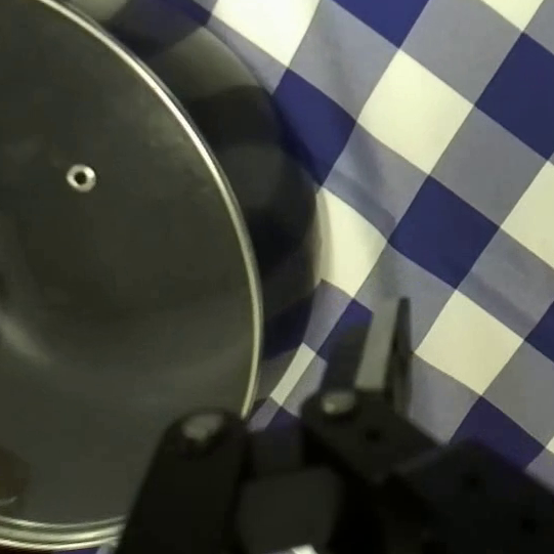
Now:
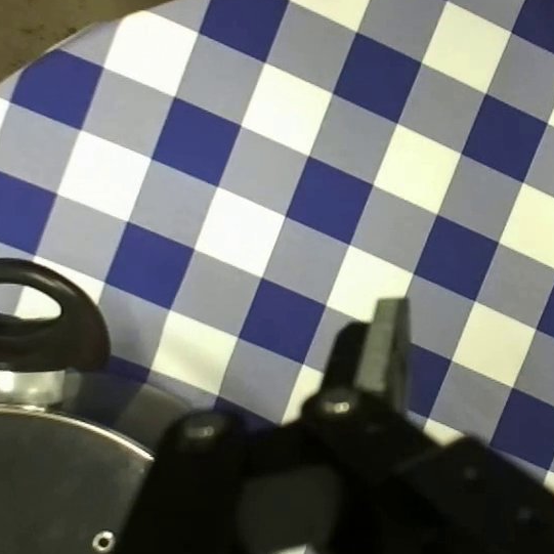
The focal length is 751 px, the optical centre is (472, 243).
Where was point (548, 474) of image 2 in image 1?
out of view
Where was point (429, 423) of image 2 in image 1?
[548, 169]
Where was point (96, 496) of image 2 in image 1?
[89, 122]
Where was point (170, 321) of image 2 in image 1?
out of view
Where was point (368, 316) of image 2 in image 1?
[499, 0]
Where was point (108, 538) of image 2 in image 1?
[97, 180]
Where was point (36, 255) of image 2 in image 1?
out of view
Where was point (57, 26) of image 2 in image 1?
out of view
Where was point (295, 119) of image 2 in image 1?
out of view
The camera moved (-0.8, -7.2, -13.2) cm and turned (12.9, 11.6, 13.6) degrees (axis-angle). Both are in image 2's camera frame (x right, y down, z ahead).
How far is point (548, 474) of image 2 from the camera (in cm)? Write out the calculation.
Same point in image 1: out of view, so can't triangulate
Estimated depth ≈ 50.1 cm
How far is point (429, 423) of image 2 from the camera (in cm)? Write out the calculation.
Same point in image 1: (548, 169)
Lens distortion: small
Without the rotation = (548, 169) rotated by (-12.9, -11.6, -13.6) degrees = (397, 340)
Shift in y = 340 - 423 = -83 px
Pixels from centre = 340 - 243 = 97 px
Depth = (focal length * move down - pixels from centre * move ahead) / shift = (751 * (-7.2) - 97 * (-13.2)) / (-83) = (-5407.2 - (-1280.4)) / (-83) = -4126.8 / (-83) = 49.7 cm
